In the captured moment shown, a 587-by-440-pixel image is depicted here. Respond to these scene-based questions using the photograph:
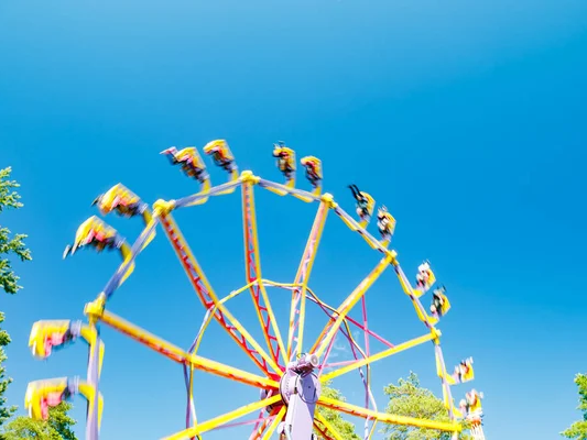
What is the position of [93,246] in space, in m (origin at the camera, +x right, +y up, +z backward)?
(-3.60, -0.49, -8.56)

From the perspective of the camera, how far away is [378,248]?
14.7 metres

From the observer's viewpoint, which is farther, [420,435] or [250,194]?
[420,435]

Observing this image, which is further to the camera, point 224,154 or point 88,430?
point 224,154

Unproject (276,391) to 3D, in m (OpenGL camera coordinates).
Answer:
(-0.40, -4.18, -11.53)

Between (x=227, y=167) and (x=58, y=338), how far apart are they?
6.32 m

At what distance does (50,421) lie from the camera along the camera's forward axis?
74.3 feet

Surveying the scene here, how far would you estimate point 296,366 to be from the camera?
37.4 ft

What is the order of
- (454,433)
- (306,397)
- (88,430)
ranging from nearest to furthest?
(88,430)
(306,397)
(454,433)

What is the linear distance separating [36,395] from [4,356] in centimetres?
1022

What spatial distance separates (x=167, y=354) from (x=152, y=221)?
2658 millimetres

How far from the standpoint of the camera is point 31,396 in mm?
6625

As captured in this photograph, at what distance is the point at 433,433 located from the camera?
23.7m

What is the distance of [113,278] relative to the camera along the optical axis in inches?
322

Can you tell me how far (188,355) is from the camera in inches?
385

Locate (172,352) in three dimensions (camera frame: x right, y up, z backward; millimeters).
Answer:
(-2403, -2634, -9409)

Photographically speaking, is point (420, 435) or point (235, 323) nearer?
point (235, 323)

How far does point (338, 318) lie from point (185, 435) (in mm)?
5726

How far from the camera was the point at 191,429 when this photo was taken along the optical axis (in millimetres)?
9002

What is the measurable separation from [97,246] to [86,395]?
110 inches

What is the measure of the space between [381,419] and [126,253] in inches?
321

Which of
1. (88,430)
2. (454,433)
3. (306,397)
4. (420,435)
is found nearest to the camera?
(88,430)

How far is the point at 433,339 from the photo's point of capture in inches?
561
